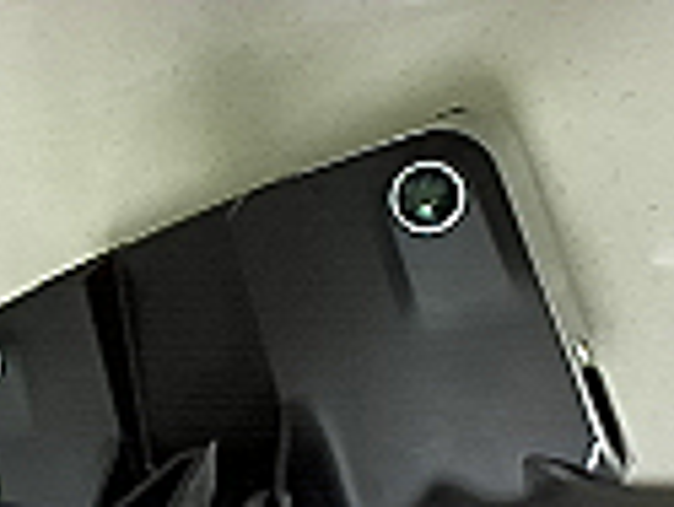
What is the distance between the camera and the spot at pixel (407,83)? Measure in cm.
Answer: 66.4 cm
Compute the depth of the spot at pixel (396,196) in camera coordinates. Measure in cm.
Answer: 37.8 cm
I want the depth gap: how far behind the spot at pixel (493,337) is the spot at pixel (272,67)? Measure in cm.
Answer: 35.7 cm
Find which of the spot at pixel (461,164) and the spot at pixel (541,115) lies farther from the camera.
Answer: the spot at pixel (541,115)
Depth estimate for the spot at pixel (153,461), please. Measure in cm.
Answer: 50.1 cm
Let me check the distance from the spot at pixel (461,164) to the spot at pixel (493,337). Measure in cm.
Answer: 13.0 cm
